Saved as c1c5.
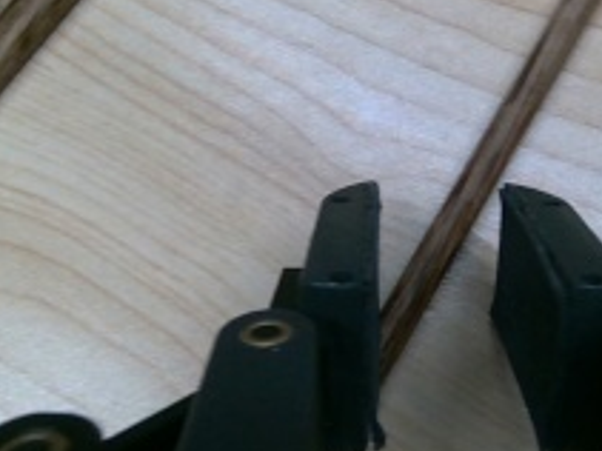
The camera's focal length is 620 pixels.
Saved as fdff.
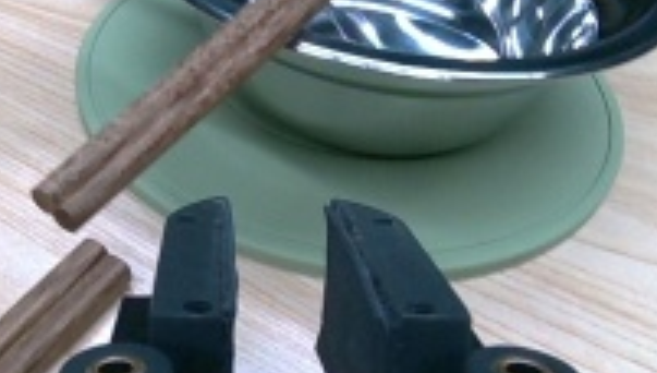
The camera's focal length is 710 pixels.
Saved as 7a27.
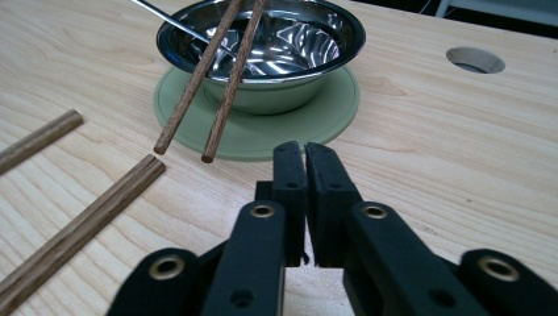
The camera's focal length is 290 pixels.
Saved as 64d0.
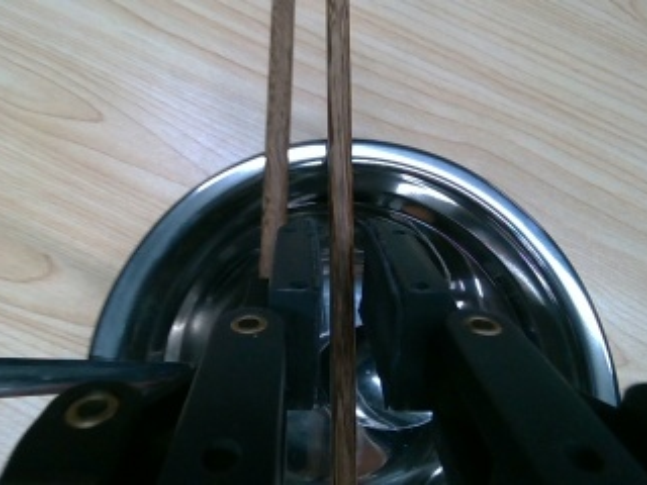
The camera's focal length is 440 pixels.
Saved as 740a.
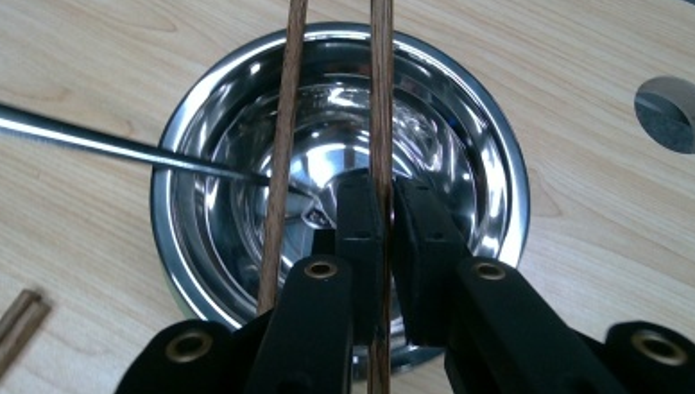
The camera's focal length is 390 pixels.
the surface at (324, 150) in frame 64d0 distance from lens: 11 cm
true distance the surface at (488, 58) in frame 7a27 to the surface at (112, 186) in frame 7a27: 34 cm
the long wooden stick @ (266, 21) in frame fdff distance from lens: 13 cm
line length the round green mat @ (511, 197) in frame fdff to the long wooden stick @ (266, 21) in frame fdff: 9 cm
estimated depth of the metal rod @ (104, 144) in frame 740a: 13 cm
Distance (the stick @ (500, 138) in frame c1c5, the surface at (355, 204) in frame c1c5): 4 cm
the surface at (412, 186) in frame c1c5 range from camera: 12 cm
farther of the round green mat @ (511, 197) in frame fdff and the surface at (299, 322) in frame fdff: the round green mat @ (511, 197) in frame fdff
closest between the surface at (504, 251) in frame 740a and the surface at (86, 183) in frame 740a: the surface at (504, 251) in frame 740a
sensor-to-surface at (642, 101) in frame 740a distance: 23 cm
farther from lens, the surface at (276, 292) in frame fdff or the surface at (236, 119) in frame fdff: the surface at (236, 119) in frame fdff
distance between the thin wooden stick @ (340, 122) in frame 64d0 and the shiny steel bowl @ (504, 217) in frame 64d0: 5 cm
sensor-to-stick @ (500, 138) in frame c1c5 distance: 12 cm
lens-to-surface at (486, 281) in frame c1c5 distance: 11 cm
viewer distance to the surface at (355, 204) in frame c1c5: 9 cm
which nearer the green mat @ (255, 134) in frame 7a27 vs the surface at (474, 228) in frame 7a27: the surface at (474, 228) in frame 7a27
